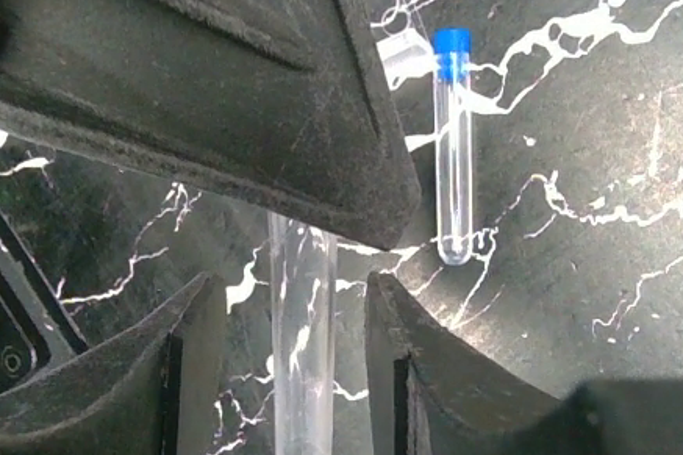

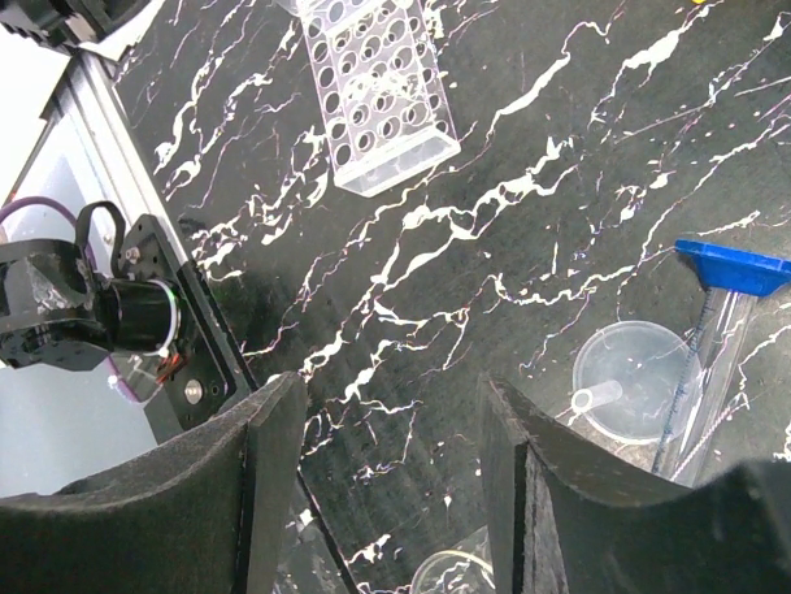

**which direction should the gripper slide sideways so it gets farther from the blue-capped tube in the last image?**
left

